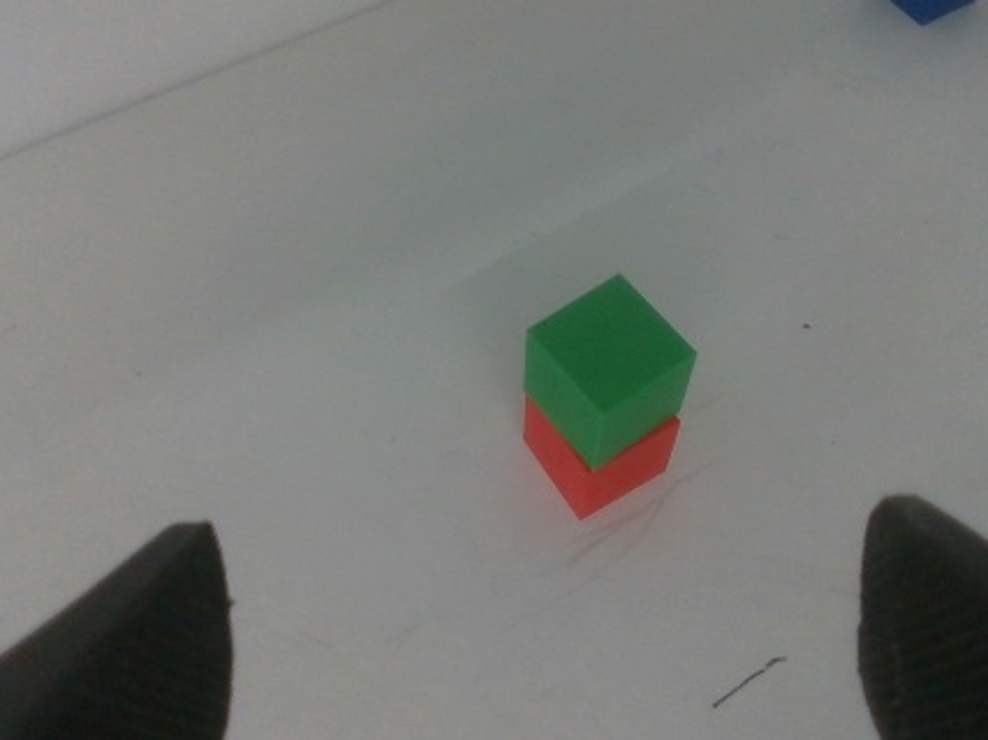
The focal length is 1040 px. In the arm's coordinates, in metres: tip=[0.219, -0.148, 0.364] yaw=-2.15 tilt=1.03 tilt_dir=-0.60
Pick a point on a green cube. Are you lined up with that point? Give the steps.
Green cube: pixel (609, 359)
Going straight down, the gripper lands: below the picture
Error right in the picture ≈ 0.034 m
Error up in the picture ≈ 0.187 m
Picture right, in the arm's axes = (cos(yaw), sin(yaw)) = (cos(-2.15), sin(-2.15)) = (-0.547, -0.837)
Picture up, in the arm's axes = (-sin(yaw), cos(yaw)) = (0.837, -0.547)
Move = error right × picture right + error up × picture up = 0.034 × (-0.547, -0.837) + 0.187 × (0.837, -0.547) = (0.138, -0.131) m
Goal = tip + move = (0.219, -0.148) + (0.138, -0.131) = (0.357, -0.279) m
Length of the move = √(0.138² + (-0.131)²) = 0.190 m
Lined up (within 0.02 m)? 0.190 ≥ 0.02, so no
